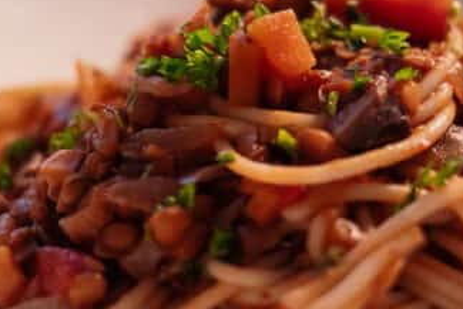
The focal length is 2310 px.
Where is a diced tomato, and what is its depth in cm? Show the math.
Location: (411, 9)
Edges: (361, 0), (449, 16)
Apparent size = sqrt((449 - 361)^2 + (16 - 0)^2) = 89 px
Actual size ≈ 1.9 cm
Distance = focal length * actual size / apparent size = 2310 * 1.9 / 89 = 49.3 cm
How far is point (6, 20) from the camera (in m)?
0.524
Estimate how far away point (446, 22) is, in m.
0.475
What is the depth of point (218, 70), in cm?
45.7
